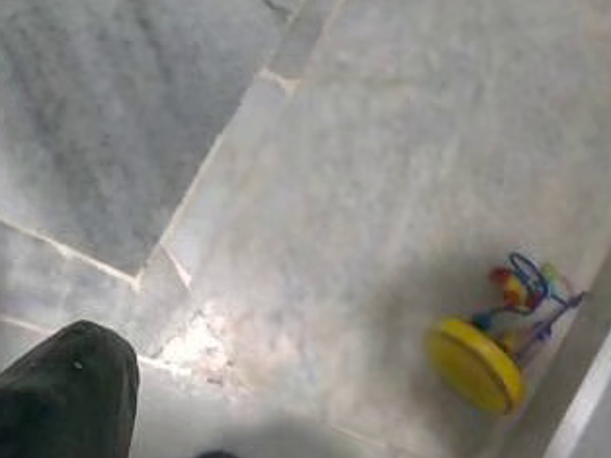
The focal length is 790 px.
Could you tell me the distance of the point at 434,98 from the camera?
25.93 inches

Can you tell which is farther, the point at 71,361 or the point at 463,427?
the point at 463,427

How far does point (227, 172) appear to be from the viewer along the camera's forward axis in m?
0.645

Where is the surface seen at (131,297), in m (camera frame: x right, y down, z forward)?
(-0.138, 0.055, 0.632)

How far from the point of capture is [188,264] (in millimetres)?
637

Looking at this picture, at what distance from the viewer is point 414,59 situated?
0.662 meters

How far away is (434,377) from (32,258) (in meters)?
0.334

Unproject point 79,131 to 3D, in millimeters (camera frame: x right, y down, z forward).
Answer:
(-180, -76, 643)

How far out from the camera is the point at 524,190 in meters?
0.652

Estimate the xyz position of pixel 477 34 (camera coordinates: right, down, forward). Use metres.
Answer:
(0.140, -0.158, 0.667)

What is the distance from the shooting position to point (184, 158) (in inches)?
25.38

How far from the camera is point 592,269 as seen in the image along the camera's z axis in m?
0.643

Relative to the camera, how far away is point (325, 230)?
0.644m

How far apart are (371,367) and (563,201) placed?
207mm

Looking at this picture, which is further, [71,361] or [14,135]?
[14,135]

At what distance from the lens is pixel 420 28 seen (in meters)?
0.665

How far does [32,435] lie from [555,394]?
569mm

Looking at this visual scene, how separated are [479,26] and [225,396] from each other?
0.365 metres

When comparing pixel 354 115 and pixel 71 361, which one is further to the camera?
pixel 354 115

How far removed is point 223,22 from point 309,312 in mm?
243
